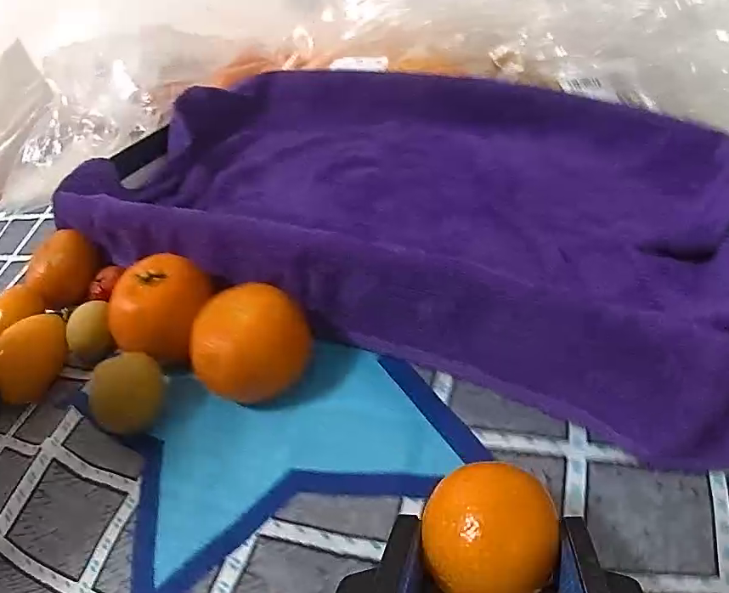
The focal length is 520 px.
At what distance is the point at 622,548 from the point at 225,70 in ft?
1.421

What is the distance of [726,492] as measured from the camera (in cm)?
11.2

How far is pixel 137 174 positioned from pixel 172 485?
22.3 cm

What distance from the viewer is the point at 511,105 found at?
0.995ft

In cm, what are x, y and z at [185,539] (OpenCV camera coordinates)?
(-5.3, 6.3, 12.9)

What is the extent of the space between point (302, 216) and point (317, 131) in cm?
12.1

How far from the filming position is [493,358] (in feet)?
0.491

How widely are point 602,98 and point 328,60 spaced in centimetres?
22.0

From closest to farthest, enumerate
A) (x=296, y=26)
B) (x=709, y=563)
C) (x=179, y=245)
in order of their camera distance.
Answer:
(x=709, y=563) < (x=179, y=245) < (x=296, y=26)

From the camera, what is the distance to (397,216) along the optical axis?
0.238 meters

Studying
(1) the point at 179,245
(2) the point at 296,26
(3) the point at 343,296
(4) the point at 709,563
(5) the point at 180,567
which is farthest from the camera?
(2) the point at 296,26

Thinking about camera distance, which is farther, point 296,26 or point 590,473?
point 296,26

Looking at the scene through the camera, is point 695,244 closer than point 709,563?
No

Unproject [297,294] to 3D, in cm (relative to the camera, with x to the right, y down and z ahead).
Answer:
(-2.3, -0.1, 17.9)

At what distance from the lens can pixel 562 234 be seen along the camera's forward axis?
0.694 ft

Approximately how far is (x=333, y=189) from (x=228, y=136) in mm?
121

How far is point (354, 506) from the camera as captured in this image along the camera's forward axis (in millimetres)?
132

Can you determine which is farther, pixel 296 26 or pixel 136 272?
pixel 296 26

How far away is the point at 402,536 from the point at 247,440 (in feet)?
0.233

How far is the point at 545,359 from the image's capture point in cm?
14.0

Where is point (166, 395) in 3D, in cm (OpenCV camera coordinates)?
(-7.2, 3.2, 17.6)

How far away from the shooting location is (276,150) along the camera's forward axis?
32.1 cm

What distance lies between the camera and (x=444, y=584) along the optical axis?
97 millimetres
